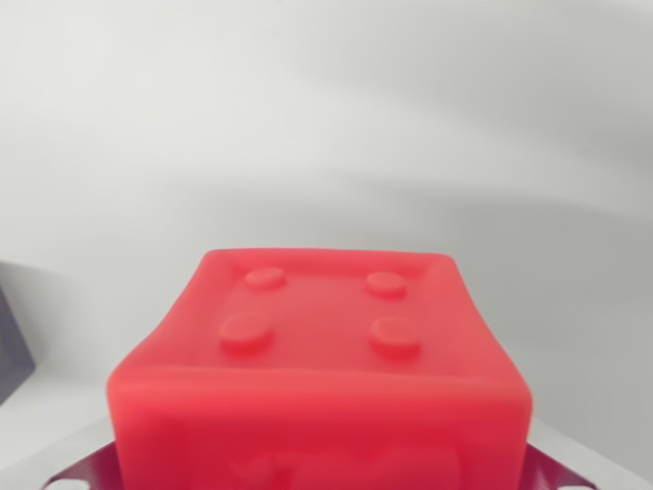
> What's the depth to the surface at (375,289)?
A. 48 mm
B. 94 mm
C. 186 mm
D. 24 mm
B
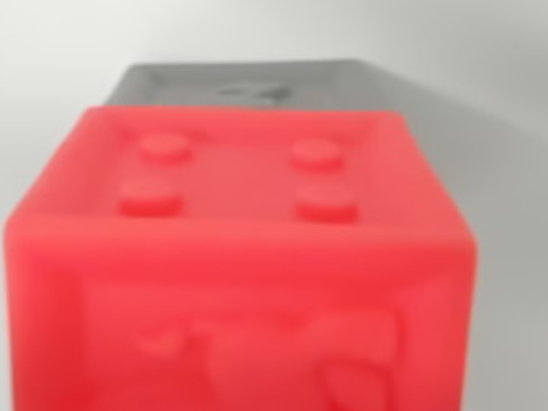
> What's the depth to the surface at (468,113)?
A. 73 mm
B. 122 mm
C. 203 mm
C
